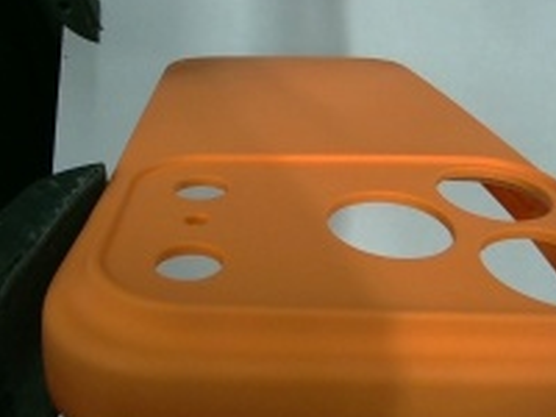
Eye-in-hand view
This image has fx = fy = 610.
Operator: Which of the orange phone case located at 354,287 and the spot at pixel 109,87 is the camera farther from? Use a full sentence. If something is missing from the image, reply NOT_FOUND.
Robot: Between the orange phone case located at 354,287 and the spot at pixel 109,87, the object deeper in the scene is the spot at pixel 109,87.
